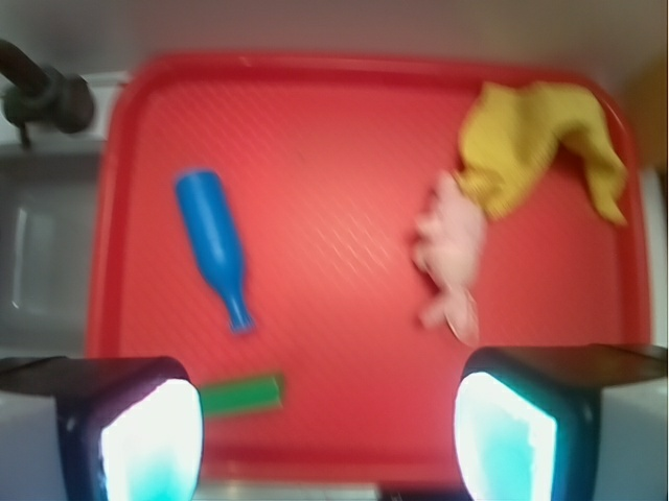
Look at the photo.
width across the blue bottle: 1.2 in.
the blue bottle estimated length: 4.8 in.
